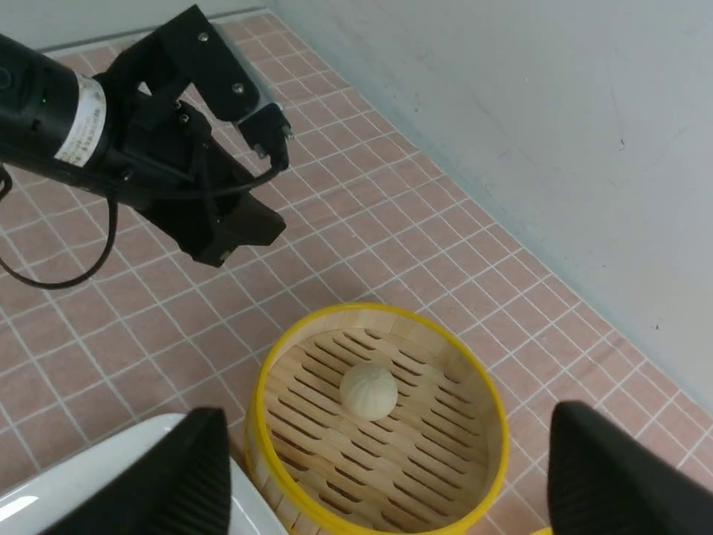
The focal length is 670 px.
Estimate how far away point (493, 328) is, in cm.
75.5
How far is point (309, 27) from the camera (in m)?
1.010
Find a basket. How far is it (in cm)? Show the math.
Pixel: (399, 474)
Opposite edges: (246, 419), (504, 418)
Apparent span = √((504 - 246)² + (419 - 418)²) = 258 px
Actual span ≈ 23.1 cm
Depth = focal length · actual span / apparent span = 670 · 23.1 / 258 = 60.0 cm
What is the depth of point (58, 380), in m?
0.593
